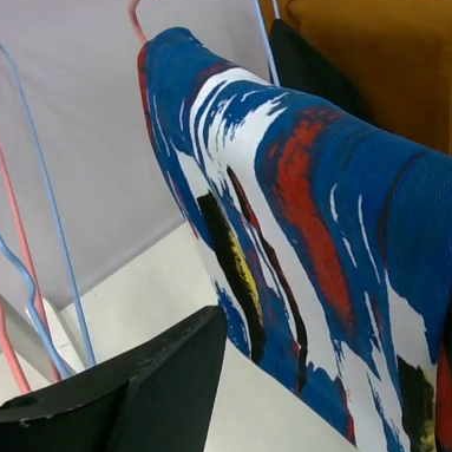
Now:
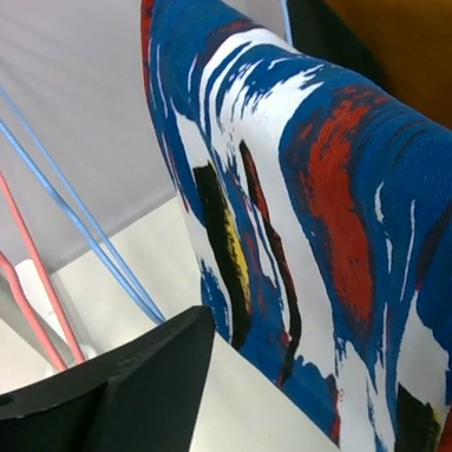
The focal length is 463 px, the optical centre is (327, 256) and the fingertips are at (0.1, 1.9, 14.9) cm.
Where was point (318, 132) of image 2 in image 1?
[282, 150]
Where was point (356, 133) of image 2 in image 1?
[313, 147]
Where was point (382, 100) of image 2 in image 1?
[335, 117]
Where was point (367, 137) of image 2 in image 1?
[321, 148]
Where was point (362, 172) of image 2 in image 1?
[319, 178]
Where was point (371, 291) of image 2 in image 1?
[346, 289]
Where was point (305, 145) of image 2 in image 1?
[273, 162]
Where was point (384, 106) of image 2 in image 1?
[336, 121]
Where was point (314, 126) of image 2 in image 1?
[279, 145]
